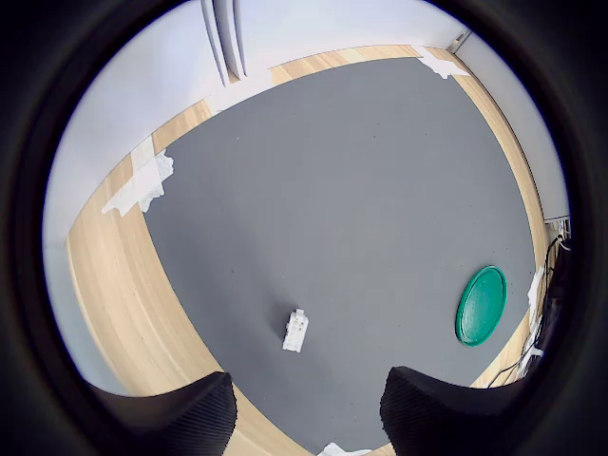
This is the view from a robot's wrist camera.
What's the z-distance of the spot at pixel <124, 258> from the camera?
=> 18.6cm
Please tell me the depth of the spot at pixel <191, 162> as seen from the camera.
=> 19.6cm
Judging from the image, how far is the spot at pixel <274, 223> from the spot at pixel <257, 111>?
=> 9.9cm
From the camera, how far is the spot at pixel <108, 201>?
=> 18.8cm
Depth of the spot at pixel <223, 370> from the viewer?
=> 18.4cm
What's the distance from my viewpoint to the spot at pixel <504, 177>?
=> 21.6cm
